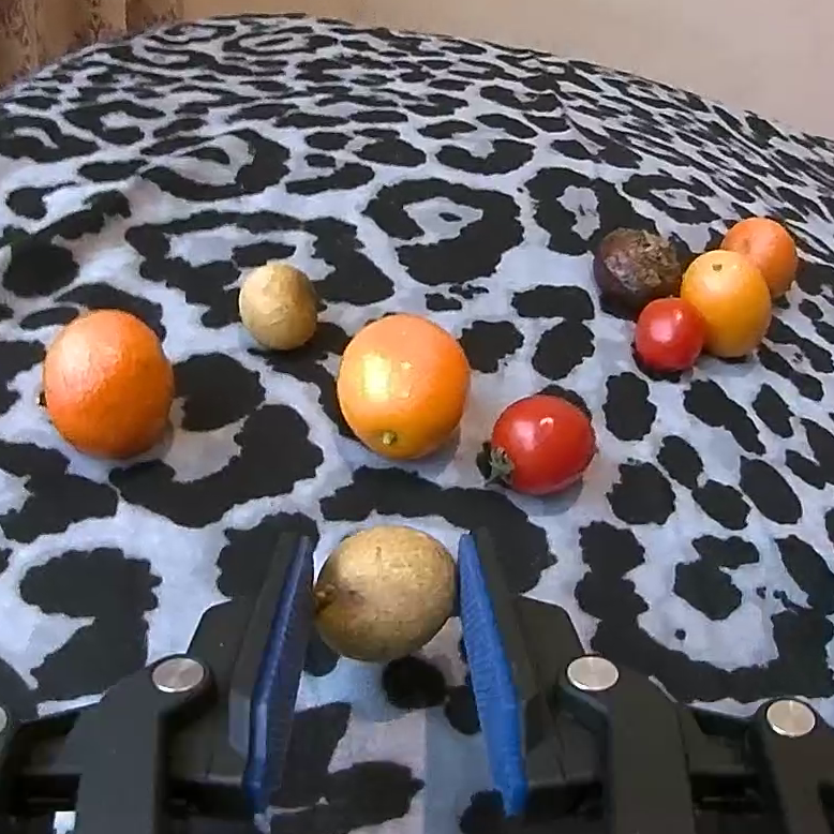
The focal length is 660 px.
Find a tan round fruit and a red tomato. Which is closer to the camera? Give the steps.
Tan round fruit: at (388, 584), depth ≈ 11.5 cm
Red tomato: at (537, 449), depth ≈ 17.2 cm
Compare the depths: 11.5 < 17.2
Closer to the camera: tan round fruit
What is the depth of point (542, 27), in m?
1.071
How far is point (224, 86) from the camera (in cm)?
36.7
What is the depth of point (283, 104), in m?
0.353
